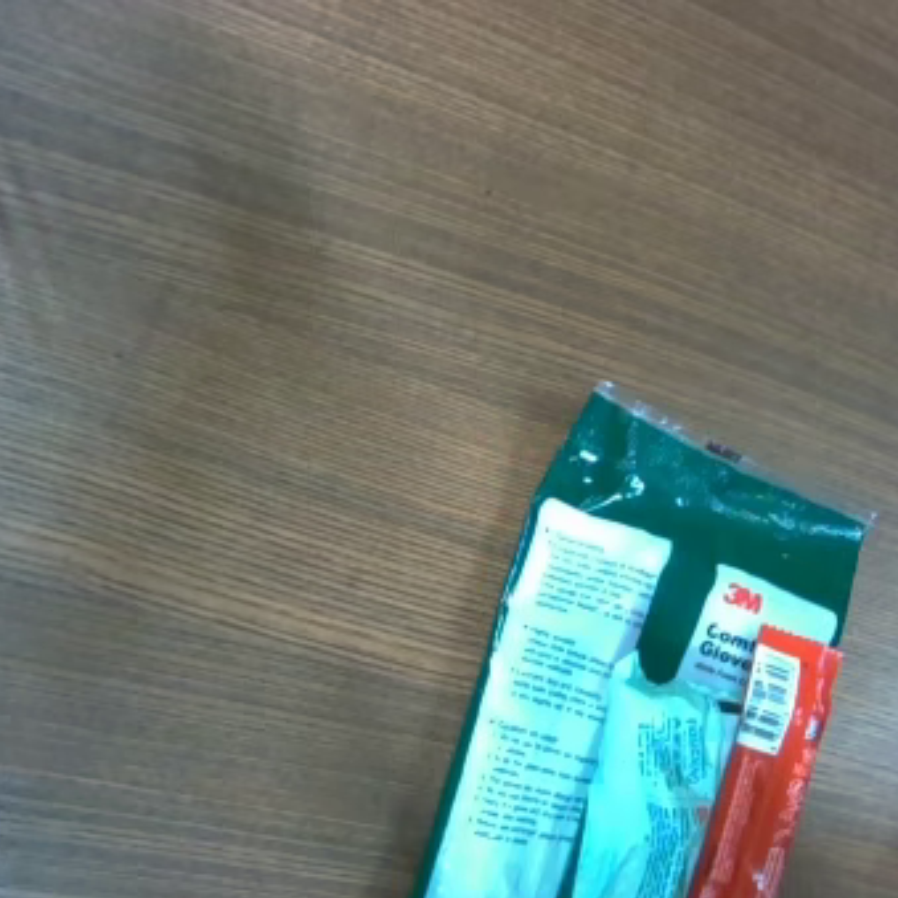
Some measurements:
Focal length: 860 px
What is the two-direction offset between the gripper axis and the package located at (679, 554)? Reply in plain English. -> The in-plane displacement from the gripper axis to the package located at (679, 554) amounts to 2.9 in right and 3.6 in down.
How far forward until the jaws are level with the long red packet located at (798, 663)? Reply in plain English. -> Moving straight along its axis, the tool tip reaches the level of the long red packet located at (798, 663) after 7.4 in.
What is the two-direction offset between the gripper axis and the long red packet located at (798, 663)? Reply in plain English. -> The alignment correction needed for the long red packet located at (798, 663) in the gripper frame is 4.7 in right and 5.2 in down.
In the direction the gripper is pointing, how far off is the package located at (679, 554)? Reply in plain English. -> In the gripper's forward direction, the gap from the tips to the package located at (679, 554) measures 7.9 in.
